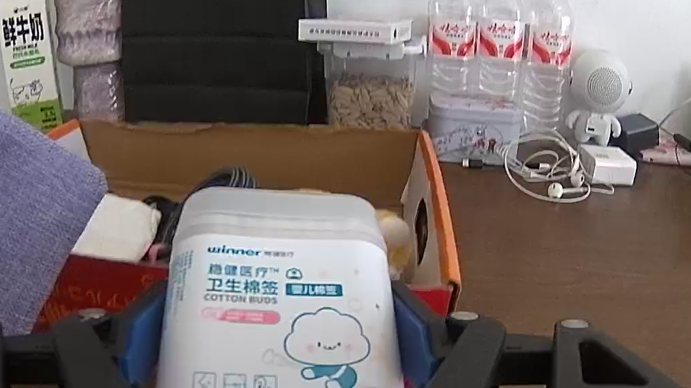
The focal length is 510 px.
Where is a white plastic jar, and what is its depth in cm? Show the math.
Location: (279, 320)
Opposite edges: (165, 315), (393, 315)
Size in the image = 393 - 165 = 228 px
Real size ~ 5.2 cm
Depth = focal length * real size / size in the image = 510 * 5.2 / 228 = 11.6 cm
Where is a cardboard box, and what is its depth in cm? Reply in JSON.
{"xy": [393, 169], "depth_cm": 42.7}
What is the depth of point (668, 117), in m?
0.549
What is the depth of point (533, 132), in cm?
57.4
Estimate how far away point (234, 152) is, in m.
0.449
